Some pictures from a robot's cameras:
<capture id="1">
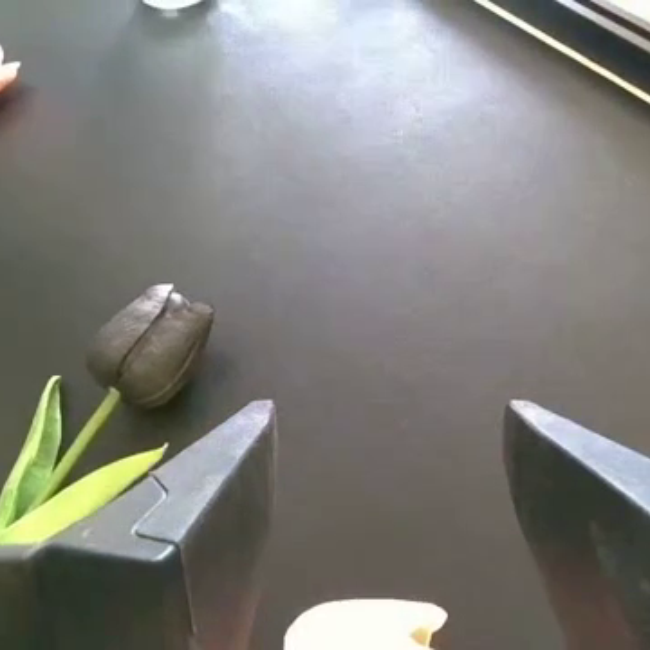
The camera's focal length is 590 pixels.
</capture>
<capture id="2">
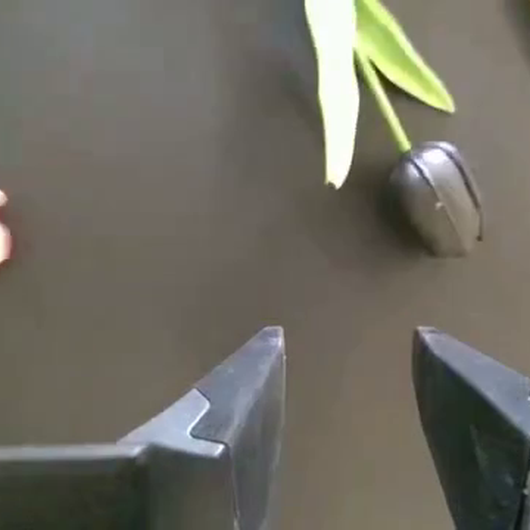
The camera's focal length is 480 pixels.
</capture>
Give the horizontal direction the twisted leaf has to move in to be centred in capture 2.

Left

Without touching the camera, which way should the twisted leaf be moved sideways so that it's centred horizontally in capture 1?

Right

